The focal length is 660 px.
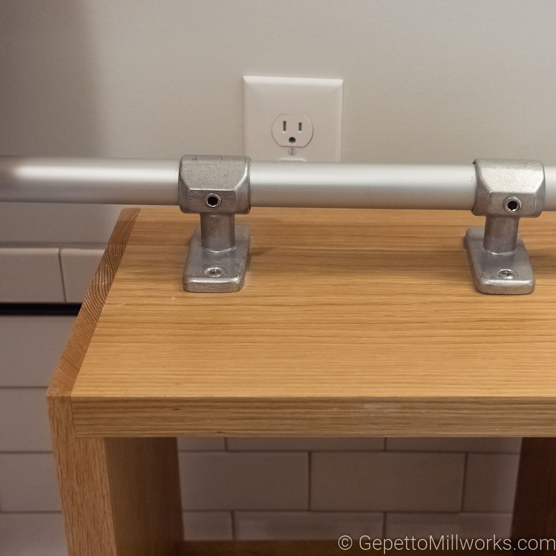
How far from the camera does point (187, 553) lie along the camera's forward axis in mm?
775

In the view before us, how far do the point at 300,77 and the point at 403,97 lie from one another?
0.32 feet

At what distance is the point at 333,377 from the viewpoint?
1.33 ft

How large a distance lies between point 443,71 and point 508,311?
10.2 inches

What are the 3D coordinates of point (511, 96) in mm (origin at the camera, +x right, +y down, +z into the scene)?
(221, -172, 625)

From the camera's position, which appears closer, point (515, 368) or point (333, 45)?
point (515, 368)

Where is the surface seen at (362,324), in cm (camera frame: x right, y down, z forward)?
(6, 3, 46)

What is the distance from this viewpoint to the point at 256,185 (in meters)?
0.49

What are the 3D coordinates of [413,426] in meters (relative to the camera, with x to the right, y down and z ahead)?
(0.08, 0.09, 0.40)

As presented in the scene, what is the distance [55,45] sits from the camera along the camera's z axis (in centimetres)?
62

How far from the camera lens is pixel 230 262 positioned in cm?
52

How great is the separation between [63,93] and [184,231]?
7.4 inches

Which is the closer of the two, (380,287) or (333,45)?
(380,287)

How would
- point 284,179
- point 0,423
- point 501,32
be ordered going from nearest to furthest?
point 284,179
point 501,32
point 0,423

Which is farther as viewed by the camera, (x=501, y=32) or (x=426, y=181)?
(x=501, y=32)

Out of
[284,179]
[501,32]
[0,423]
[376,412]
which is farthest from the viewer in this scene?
[0,423]

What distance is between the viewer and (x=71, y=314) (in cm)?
74

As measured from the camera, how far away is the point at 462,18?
1.95ft

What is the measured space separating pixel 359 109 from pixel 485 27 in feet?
0.43

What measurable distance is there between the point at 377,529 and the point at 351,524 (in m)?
0.04

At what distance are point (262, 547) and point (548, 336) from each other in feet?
1.57

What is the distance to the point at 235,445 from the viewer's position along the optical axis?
2.74 ft

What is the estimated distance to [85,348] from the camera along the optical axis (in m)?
0.44
